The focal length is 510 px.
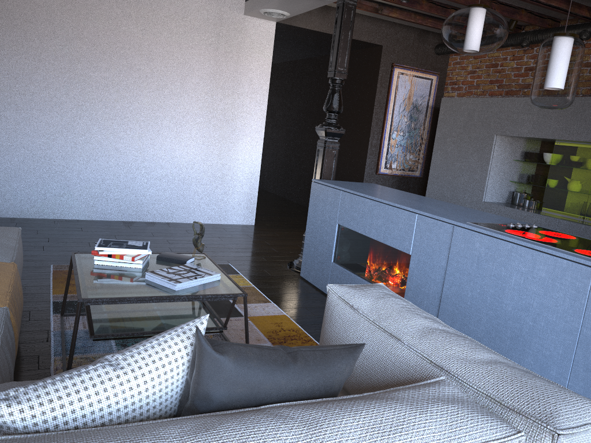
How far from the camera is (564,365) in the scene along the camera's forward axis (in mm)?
2116

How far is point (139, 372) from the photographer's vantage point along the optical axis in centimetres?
104

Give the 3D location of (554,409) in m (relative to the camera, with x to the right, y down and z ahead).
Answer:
(0.59, 0.42, 1.16)

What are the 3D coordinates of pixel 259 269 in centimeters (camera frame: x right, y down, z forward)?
(-31, 39, 442)

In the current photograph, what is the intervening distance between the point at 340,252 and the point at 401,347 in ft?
7.43

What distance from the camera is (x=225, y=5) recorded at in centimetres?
566

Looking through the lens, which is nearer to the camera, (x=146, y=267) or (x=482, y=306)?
(x=482, y=306)

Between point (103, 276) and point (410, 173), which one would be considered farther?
point (410, 173)

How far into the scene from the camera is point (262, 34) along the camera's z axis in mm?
5904

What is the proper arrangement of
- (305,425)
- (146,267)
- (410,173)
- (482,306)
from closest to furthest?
(305,425) < (482,306) < (146,267) < (410,173)

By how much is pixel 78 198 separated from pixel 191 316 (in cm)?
338

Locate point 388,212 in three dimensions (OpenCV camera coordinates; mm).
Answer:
(589, -78, 3235)

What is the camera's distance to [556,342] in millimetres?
2155

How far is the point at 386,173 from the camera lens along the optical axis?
6990 mm

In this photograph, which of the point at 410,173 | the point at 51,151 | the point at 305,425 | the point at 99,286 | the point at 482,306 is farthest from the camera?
the point at 410,173

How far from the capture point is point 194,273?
261cm

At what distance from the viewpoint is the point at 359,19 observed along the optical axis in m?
6.38

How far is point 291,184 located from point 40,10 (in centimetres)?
488

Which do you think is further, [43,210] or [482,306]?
[43,210]

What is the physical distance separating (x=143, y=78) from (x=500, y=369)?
504 cm

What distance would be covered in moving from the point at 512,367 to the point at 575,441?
0.86 feet

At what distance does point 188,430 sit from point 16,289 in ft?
6.18

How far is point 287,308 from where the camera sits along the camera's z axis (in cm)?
355
